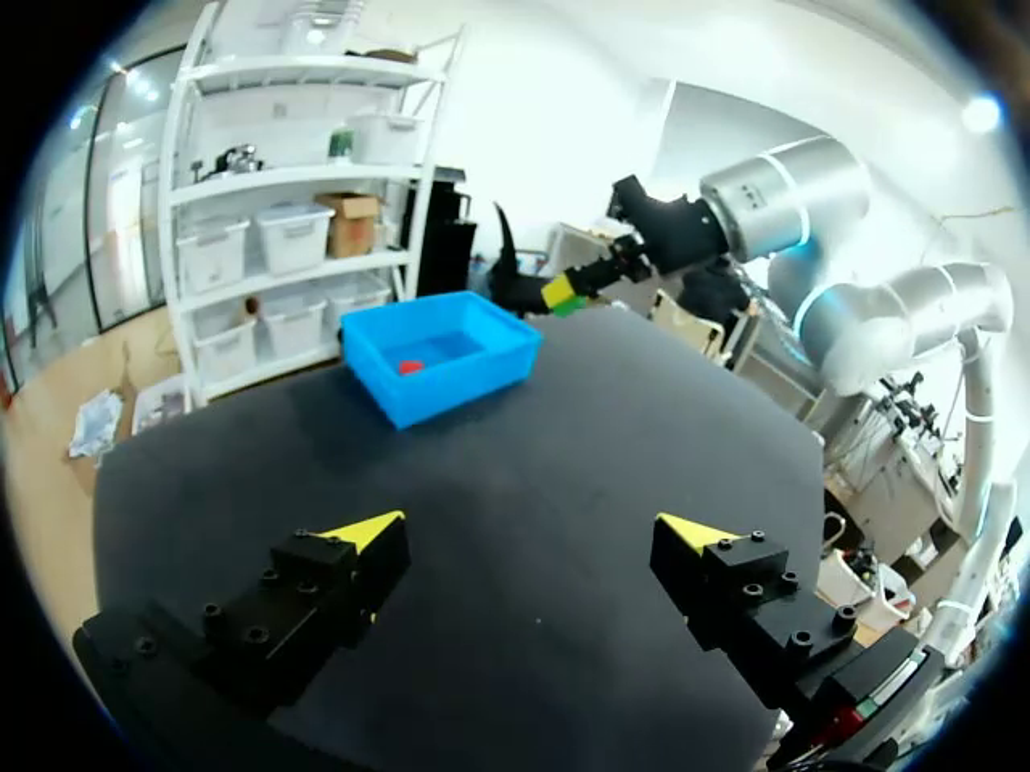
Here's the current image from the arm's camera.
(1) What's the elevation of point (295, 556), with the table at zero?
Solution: roughly 19.1 cm
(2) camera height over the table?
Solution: roughly 26.9 cm
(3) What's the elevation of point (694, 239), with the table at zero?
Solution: roughly 26.8 cm
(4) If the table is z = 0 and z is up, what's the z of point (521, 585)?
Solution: roughly 0.0 cm
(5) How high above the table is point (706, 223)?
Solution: roughly 28.7 cm
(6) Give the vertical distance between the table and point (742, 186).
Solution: roughly 33.5 cm
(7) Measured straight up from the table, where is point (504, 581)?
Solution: roughly 0.0 cm
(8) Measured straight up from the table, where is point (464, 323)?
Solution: roughly 2.0 cm
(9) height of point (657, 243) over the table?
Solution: roughly 25.0 cm
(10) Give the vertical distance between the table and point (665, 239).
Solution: roughly 25.7 cm
